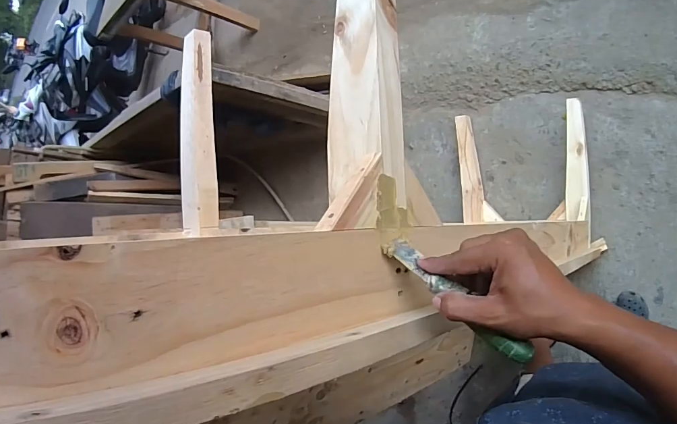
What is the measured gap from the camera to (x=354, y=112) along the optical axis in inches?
15.66

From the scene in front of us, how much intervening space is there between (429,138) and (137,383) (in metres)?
1.382

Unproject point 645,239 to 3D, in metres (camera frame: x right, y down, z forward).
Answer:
(0.901, 0.062, 0.996)

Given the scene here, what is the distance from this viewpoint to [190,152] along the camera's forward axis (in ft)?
2.113

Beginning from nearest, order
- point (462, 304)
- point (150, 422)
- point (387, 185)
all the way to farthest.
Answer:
1. point (150, 422)
2. point (462, 304)
3. point (387, 185)

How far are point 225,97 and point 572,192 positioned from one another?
3.391 feet

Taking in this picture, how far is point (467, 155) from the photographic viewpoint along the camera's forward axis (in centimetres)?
132.9

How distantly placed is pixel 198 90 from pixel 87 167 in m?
1.531

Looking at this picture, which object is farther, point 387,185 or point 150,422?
point 387,185

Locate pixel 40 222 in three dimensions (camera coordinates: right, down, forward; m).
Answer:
(-1.375, 0.018, 1.583)

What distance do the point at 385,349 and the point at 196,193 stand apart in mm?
426

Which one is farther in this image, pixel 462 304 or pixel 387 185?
pixel 387 185

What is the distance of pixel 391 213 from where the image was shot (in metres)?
0.380

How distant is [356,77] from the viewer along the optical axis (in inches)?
15.58

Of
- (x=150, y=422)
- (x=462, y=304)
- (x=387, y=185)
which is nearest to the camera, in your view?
(x=150, y=422)

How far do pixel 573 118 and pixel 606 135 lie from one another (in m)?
0.139

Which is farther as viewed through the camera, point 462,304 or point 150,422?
point 462,304

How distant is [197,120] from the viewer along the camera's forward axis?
639 millimetres

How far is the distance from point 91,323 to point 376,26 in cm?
34.8

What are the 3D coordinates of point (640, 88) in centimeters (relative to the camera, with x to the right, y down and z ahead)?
(91.0, -39.8, 100.0)

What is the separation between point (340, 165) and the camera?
1.352 ft

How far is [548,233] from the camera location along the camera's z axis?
726 mm

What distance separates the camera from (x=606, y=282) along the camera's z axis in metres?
1.080
